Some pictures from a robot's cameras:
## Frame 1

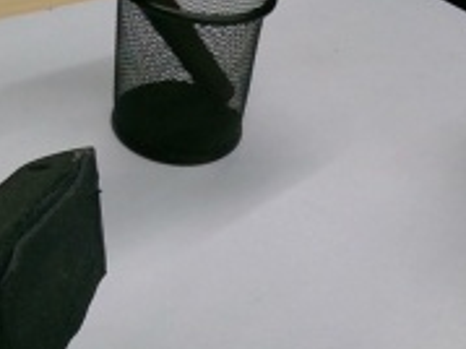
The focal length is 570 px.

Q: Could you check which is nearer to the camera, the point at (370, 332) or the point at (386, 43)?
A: the point at (370, 332)
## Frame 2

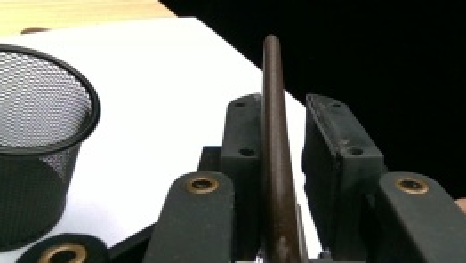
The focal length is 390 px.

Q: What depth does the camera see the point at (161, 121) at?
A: 408 millimeters
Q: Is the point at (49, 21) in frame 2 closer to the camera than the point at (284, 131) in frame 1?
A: nope
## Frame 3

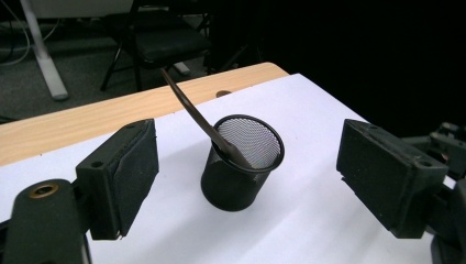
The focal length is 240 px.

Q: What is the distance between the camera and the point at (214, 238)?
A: 291 millimeters
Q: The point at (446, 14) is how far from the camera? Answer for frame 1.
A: 589 millimeters
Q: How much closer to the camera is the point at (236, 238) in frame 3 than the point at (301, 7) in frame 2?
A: 885 millimeters
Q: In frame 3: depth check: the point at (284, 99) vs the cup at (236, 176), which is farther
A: the point at (284, 99)
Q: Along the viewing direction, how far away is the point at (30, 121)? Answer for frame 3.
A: 365 millimeters
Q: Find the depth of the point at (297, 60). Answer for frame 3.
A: 1390 millimeters
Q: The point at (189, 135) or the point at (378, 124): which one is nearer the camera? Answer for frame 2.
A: the point at (189, 135)
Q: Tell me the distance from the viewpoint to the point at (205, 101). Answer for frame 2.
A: 469 millimeters
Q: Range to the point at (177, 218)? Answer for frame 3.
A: 297 millimeters
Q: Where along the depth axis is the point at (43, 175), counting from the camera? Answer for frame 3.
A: 293 millimeters
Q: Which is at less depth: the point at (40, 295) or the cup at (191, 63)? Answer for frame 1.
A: the point at (40, 295)
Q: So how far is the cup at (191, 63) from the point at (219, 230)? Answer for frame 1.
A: 90 millimeters
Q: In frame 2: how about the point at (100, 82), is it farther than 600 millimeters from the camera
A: nope
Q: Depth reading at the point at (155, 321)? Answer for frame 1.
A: 260 millimeters
